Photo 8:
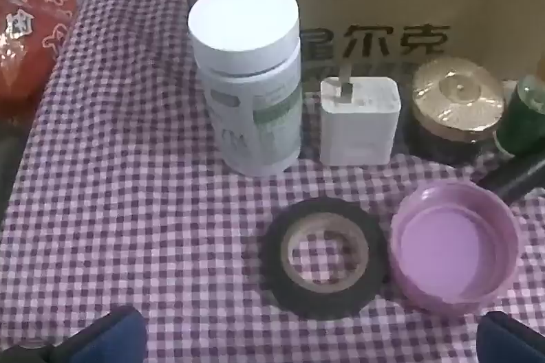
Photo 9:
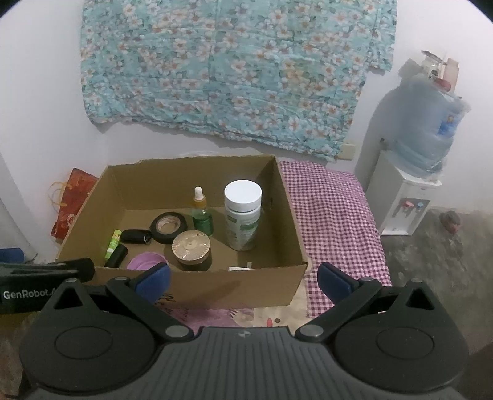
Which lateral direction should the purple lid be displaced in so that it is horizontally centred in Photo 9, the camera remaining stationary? right
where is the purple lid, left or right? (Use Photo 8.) right
